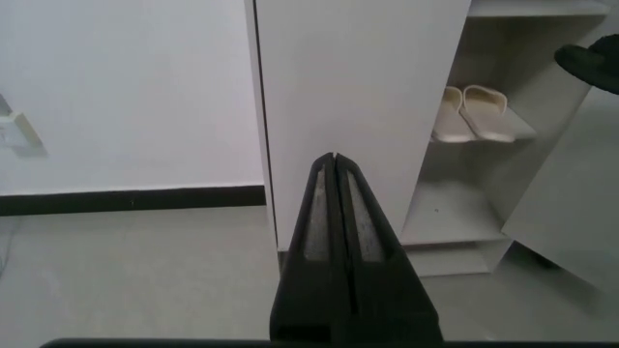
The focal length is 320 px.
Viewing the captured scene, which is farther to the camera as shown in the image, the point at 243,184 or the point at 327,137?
the point at 243,184

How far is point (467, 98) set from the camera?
635 millimetres

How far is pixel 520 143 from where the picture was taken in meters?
0.636

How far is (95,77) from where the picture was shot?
66.8 cm

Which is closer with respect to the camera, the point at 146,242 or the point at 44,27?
the point at 44,27

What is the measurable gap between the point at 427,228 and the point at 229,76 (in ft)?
1.770

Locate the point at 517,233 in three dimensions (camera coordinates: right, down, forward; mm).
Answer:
(426, 113, 644)

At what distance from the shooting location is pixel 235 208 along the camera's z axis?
91.6cm

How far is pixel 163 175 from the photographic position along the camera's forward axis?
843mm

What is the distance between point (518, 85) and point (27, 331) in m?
1.142

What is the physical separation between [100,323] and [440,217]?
77.8 centimetres

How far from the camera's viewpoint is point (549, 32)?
557 mm

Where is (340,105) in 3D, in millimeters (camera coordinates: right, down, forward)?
(43, -97, 429)

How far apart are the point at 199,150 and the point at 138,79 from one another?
207mm

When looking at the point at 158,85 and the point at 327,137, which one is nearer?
the point at 327,137

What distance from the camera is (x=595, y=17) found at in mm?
475

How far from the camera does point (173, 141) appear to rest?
0.780 metres

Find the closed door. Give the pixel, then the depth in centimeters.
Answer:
[349,87], 41.3 centimeters
